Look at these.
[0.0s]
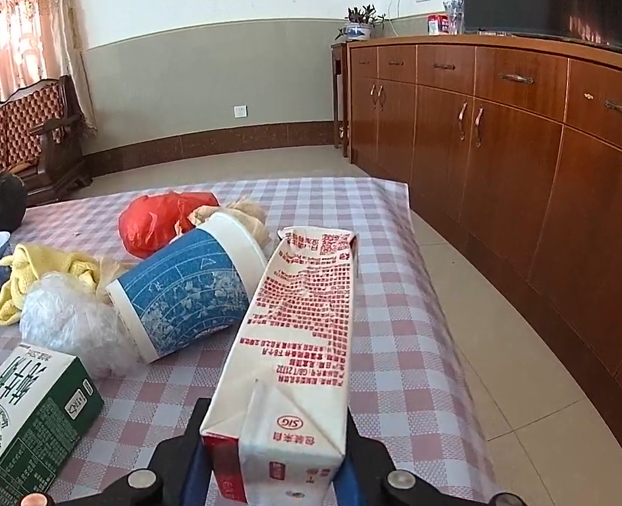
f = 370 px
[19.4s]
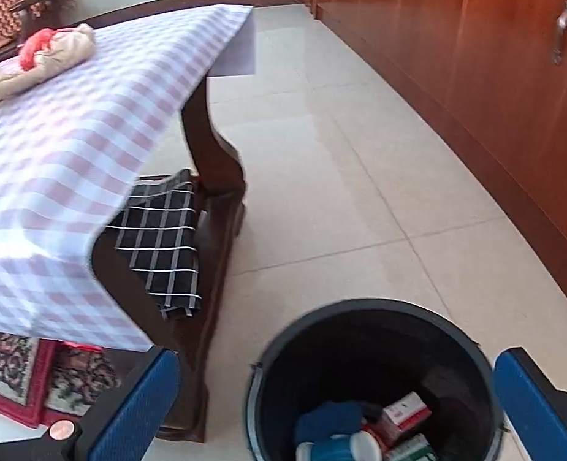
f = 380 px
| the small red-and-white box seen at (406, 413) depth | 0.41 metres. |
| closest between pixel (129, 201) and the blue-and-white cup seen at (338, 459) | The blue-and-white cup seen at (338, 459). |
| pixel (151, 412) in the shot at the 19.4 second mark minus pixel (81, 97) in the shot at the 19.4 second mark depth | -0.22 metres. |
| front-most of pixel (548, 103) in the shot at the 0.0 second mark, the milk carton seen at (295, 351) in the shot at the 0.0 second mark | The milk carton seen at (295, 351) in the shot at the 0.0 second mark. |
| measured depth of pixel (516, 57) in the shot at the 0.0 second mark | 0.80 metres. |
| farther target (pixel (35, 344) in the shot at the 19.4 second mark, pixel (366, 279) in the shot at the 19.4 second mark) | Pixel (366, 279) in the shot at the 19.4 second mark. |
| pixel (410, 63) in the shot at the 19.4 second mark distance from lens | 1.10 metres. |
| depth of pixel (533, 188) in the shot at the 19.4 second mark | 0.67 metres. |
